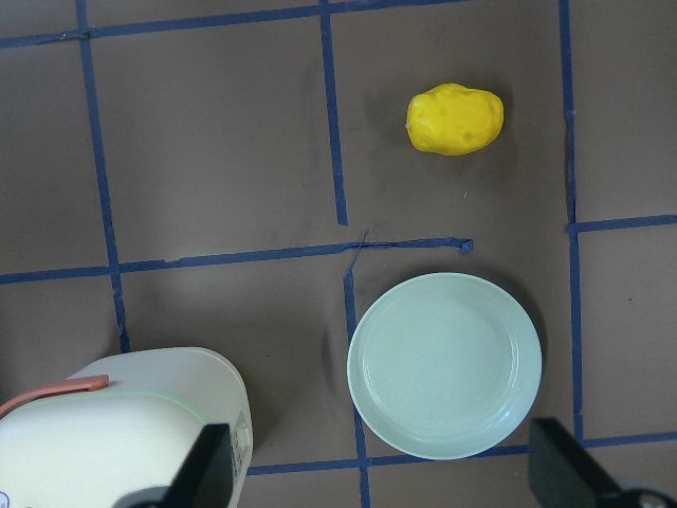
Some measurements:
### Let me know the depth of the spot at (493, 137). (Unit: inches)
About 18.0 in.

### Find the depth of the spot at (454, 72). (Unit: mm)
About 487 mm.

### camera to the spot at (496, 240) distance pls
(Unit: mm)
About 507 mm.

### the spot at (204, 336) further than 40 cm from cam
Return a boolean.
True

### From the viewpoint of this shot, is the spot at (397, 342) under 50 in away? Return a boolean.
True

